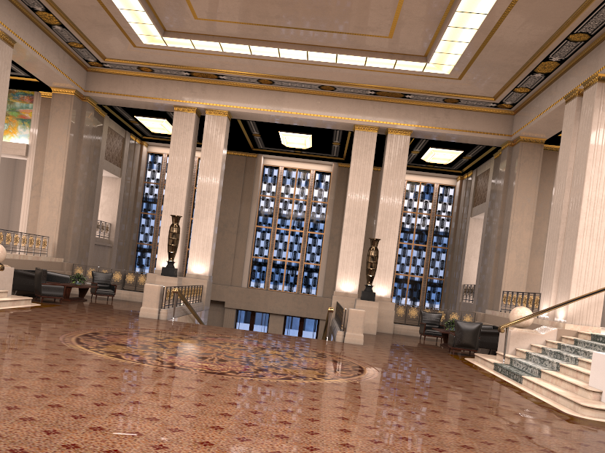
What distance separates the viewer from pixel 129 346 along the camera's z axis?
9830 millimetres

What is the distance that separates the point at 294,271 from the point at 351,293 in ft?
25.3

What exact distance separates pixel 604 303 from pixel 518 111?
9.60 meters

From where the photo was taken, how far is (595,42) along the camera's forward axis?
14.6 m

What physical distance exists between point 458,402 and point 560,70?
36.2 ft

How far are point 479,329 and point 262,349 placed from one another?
20.1ft

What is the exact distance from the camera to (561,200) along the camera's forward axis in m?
15.0

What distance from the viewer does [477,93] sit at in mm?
19294

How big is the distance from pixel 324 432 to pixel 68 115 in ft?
56.0

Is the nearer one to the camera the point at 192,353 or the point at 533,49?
the point at 192,353

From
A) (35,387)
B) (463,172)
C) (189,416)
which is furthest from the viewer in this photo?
(463,172)

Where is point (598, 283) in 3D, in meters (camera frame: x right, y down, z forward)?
(6.20, 1.21, 13.65)

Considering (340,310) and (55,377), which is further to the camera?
(340,310)

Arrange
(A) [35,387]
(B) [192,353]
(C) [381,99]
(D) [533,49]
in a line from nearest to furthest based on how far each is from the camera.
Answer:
(A) [35,387], (B) [192,353], (D) [533,49], (C) [381,99]

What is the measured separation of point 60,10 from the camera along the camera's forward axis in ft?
53.8

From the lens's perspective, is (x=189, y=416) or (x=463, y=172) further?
(x=463, y=172)

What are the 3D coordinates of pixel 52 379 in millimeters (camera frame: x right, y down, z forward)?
(-2636, 1607, 6569)

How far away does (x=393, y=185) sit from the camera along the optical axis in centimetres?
2042

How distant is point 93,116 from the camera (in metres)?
21.5

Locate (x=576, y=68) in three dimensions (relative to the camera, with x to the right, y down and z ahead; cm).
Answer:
(635, -365, 1562)

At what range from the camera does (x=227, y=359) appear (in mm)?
9719

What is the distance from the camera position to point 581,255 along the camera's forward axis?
13716 millimetres

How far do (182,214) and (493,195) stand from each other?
10.3 meters
